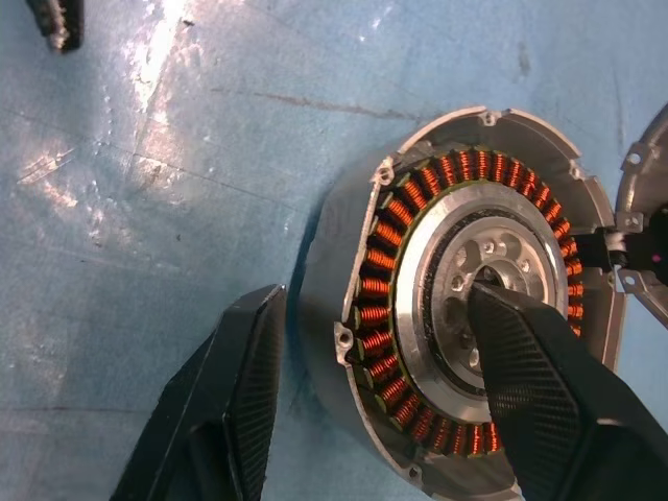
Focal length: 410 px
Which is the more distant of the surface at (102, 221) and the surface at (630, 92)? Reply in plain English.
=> The surface at (630, 92), I'd say.
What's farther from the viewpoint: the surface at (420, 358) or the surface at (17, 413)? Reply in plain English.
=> Farther: the surface at (420, 358)
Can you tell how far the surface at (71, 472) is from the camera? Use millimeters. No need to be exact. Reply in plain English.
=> Approximately 90 mm.
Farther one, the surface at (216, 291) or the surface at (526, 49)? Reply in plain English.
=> The surface at (526, 49) is further away.
